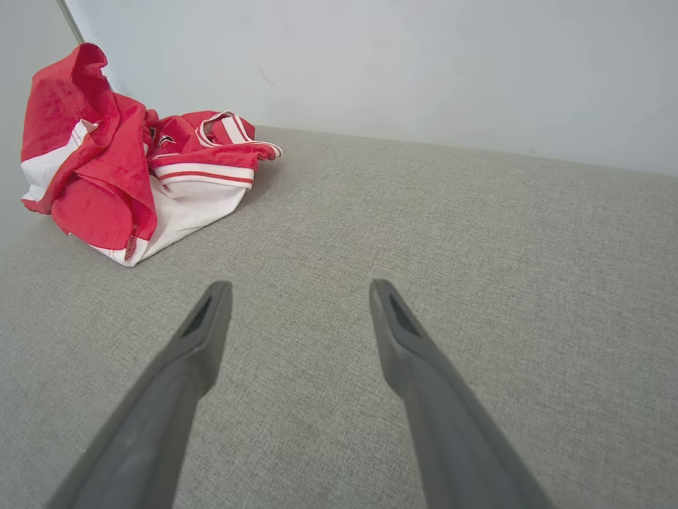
- Which of the spot at (x=21, y=428) and the spot at (x=239, y=68) is at the front, depth-wise?
= spot at (x=21, y=428)
- Which one is closer to the lens, the spot at (x=82, y=249) or the spot at (x=168, y=85), in this image?
= spot at (x=82, y=249)
- Report the depth difference of the spot at (x=313, y=268) with respect to the spot at (x=525, y=371). [centimeters]
= 6.4
- Camera-to-spot at (x=472, y=84) range in centimeters?
= 46.1
- Estimate the real-world distance between the spot at (x=472, y=84) and the spot at (x=313, y=268). [centimeters]
= 37.2
